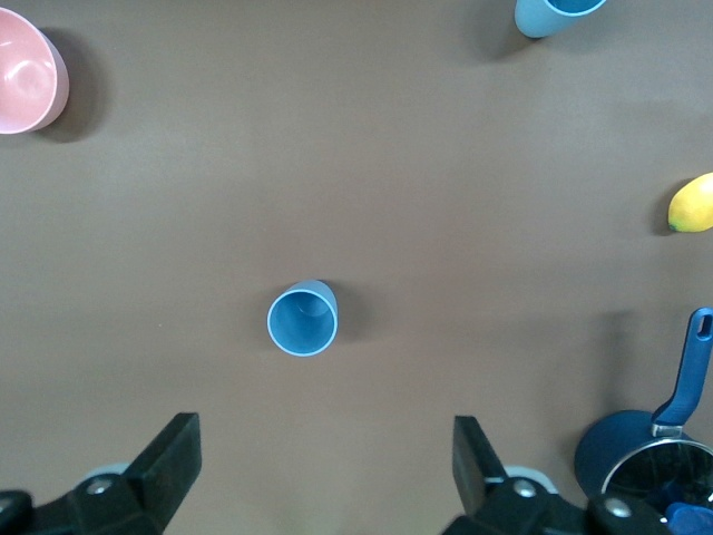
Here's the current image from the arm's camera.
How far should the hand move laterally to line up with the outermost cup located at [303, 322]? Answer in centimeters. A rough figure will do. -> Left: 6 centimeters
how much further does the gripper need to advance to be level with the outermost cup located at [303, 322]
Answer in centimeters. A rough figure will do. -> 40 centimeters
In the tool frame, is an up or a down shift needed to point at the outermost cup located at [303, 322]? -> Down
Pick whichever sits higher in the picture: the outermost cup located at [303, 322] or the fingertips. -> The outermost cup located at [303, 322]
